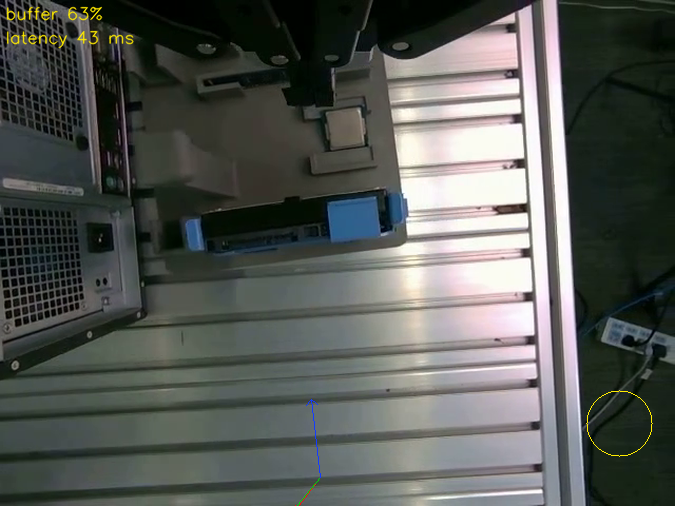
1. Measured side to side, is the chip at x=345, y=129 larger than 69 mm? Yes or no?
no
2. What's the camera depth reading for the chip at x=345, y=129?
approximately 357 mm
